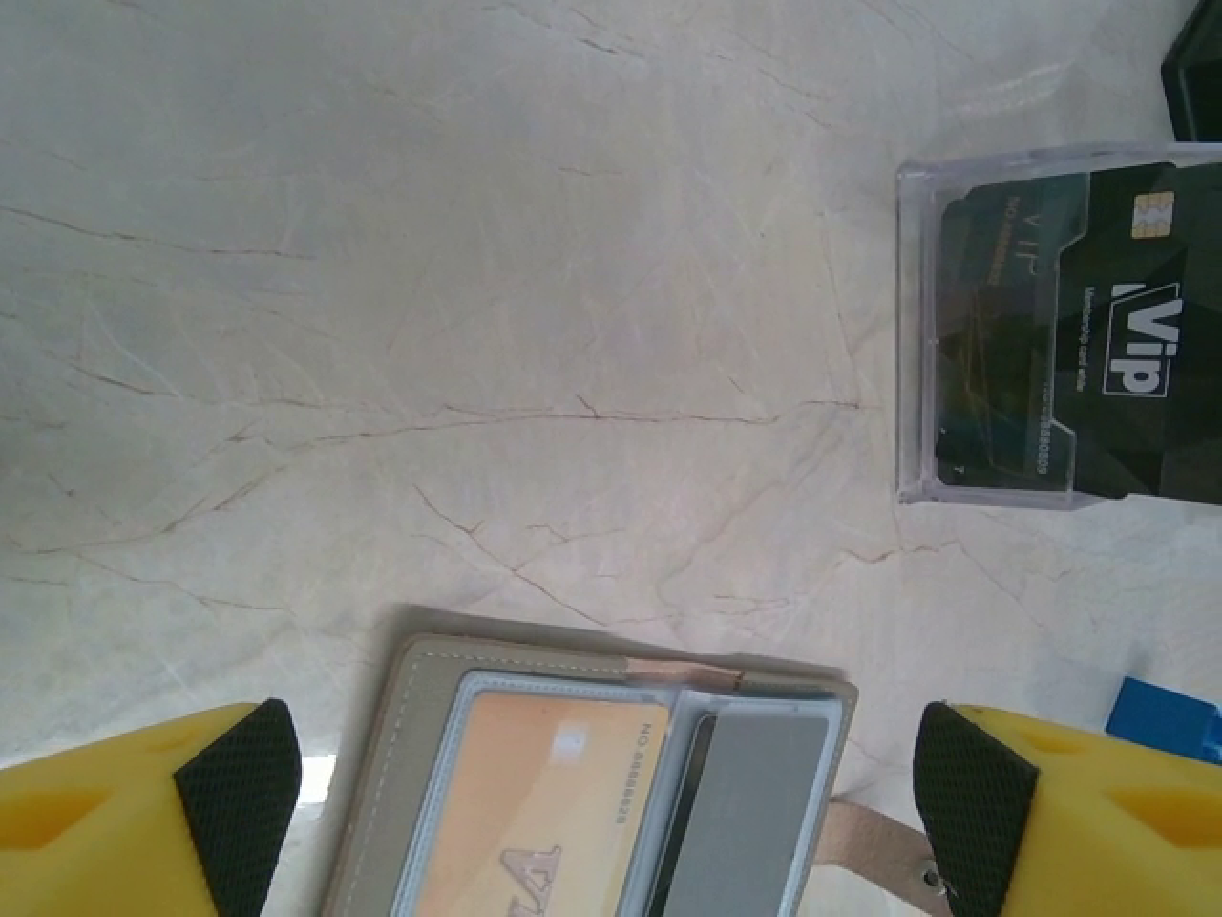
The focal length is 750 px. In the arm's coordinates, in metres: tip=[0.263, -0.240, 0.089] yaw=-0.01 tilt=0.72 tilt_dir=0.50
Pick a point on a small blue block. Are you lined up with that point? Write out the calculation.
Small blue block: pixel (1165, 719)
Spot straight below the gripper: (382, 603)
Offset right in the picture ≈ 0.380 m
Offset up in the picture ≈ -0.128 m
Picture right, in the arm's axes = (cos(yaw), sin(yaw)) = (cos(-0.01), sin(-0.01)) = (1.000, -0.010)
Picture up, in the arm's axes = (-sin(yaw), cos(yaw)) = (0.010, 1.000)
Move = offset right × picture right + offset up × picture up = 0.380 × (1.000, -0.010) + (-0.128) × (0.010, 1.000) = (0.379, -0.132) m
New position = tip + move = (0.263, -0.240) + (0.379, -0.132) = (0.642, -0.372) m
Length of the move = √(0.379² + (-0.132)²) = 0.401 m
Lined up (within 0.02 m)? 0.401 ≥ 0.02, so no
